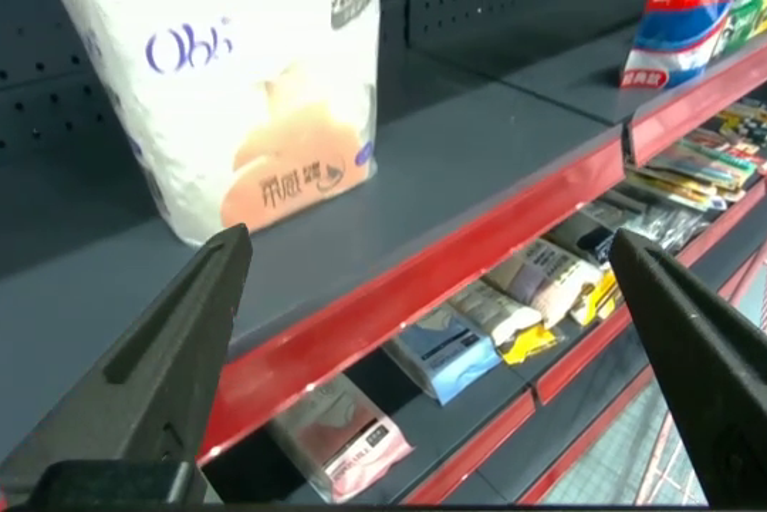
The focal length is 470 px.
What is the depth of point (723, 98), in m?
0.523
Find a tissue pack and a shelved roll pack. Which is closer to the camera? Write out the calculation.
Tissue pack: pixel (442, 350), depth ≈ 70.6 cm
Shelved roll pack: pixel (239, 77), depth ≈ 25.1 cm
Compare the depths: 25.1 < 70.6
Closer: shelved roll pack
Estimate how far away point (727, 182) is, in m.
1.035
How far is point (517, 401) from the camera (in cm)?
70.2
